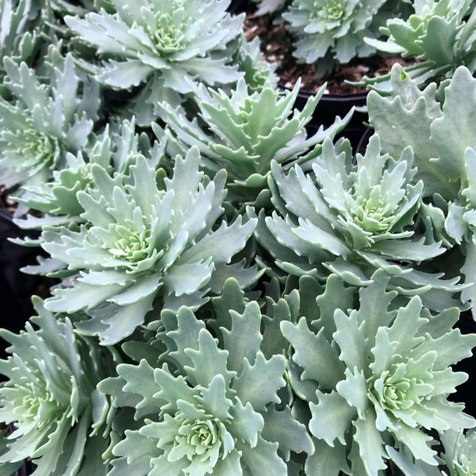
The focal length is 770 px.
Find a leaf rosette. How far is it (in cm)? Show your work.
Location: (146, 246)
Opposite edges: (46, 301), (224, 197)
Apparent size = √((224 − 46)² + (301 − 197)²) = 206 px
Real size ≈ 11.5 cm
Distance from the camera = focal length × real size / apparent size = 770 × 11.5 / 206 = 43.0 cm
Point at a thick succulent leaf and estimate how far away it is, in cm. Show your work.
Location: (243, 337)
Opposite edges: (236, 373), (251, 302)
Apparent size = √((251 − 236)² + (373 − 302)²) = 73 px
Real size ≈ 3.8 cm
Distance from the camera = focal length × real size / apparent size = 770 × 3.8 / 73 = 40.1 cm
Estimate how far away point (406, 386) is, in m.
0.400
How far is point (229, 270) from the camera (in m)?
0.446
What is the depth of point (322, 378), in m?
0.408
